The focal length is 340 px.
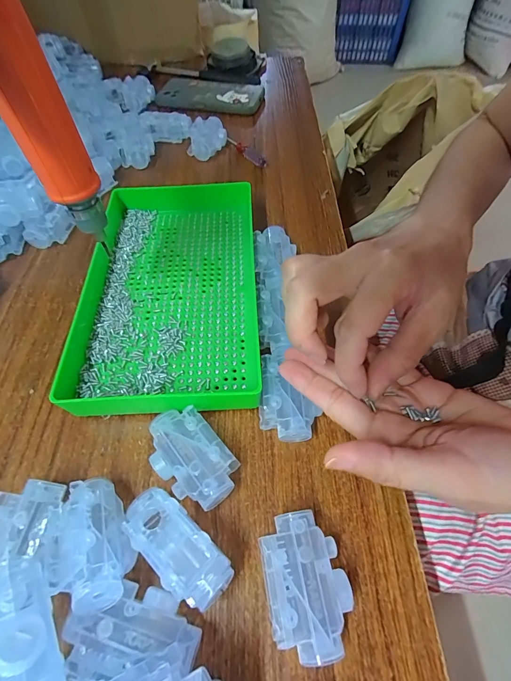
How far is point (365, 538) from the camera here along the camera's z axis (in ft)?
0.727

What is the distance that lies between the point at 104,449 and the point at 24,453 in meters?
0.059

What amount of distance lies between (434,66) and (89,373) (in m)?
2.532

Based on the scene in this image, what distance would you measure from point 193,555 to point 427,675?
0.468 feet

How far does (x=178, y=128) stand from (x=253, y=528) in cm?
48.9

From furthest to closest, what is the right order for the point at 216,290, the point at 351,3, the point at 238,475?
the point at 351,3 > the point at 216,290 > the point at 238,475

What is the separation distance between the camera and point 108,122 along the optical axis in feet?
1.490

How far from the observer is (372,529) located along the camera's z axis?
224 mm

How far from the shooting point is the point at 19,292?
33.9 centimetres

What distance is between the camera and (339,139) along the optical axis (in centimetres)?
72.2

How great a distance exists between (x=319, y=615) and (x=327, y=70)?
2.373 meters

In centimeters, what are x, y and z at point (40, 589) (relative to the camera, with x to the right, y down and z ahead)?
(-10.9, 12.7, 17.4)

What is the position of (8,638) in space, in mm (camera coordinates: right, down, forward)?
(-110, 133, 151)

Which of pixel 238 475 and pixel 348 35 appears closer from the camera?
pixel 238 475

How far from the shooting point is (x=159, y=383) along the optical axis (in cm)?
26.7

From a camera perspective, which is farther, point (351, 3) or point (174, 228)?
point (351, 3)

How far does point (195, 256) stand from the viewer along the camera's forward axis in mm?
343

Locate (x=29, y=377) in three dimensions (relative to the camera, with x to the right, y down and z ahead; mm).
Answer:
(-191, 31, 288)

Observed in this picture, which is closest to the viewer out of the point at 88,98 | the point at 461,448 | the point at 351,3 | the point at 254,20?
the point at 461,448

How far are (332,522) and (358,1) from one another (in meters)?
2.445

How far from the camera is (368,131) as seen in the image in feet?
2.439

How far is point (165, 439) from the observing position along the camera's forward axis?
0.237 metres

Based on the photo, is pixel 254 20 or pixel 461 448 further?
pixel 254 20
